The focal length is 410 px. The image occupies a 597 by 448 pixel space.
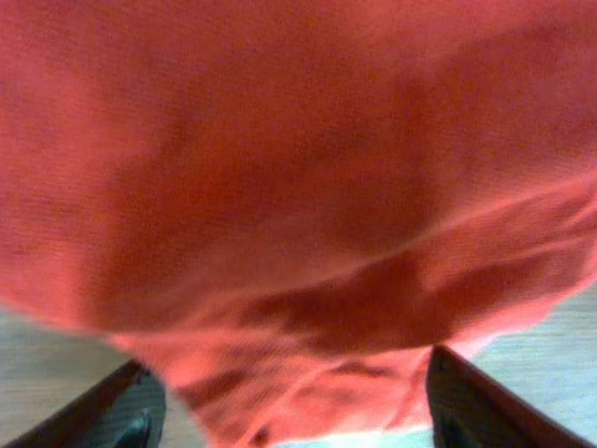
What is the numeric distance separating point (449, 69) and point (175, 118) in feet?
0.195

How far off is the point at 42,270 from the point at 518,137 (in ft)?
0.361

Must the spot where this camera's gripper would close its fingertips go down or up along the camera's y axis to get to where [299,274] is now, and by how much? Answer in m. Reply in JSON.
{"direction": "up", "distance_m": 0.022}

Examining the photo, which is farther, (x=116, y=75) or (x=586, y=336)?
(x=586, y=336)

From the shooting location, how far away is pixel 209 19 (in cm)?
7.1

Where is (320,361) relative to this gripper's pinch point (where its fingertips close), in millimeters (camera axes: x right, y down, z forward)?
(7, 3, 13)

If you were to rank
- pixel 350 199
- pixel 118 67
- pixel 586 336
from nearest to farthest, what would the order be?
pixel 118 67 < pixel 350 199 < pixel 586 336

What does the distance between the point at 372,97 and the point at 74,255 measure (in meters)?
0.069

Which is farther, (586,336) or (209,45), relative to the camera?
(586,336)

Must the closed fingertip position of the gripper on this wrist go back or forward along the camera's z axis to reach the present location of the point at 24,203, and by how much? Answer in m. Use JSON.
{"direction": "back", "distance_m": 0.020}

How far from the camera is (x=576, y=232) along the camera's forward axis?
11.7 centimetres

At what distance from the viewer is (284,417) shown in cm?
11.3

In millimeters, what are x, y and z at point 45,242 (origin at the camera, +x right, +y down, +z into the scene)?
(-49, 4, 78)

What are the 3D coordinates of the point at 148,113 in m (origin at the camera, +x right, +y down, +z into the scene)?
(-0.028, -0.020, 0.075)

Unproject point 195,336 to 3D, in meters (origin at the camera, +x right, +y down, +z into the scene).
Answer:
(-0.024, 0.027, 0.095)

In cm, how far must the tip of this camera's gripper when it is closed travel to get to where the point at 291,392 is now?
2.0

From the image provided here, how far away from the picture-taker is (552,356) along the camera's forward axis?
0.461 ft

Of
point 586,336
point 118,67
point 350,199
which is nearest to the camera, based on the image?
point 118,67

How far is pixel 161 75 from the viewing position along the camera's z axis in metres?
0.073

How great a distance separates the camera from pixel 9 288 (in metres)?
0.080

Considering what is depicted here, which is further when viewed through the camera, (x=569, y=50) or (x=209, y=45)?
(x=569, y=50)

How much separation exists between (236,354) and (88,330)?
0.034m

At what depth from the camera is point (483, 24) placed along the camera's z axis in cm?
8.5

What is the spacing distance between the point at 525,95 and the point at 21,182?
10.9cm

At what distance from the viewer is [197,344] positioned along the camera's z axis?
0.096 meters

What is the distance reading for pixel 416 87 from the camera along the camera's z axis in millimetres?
88
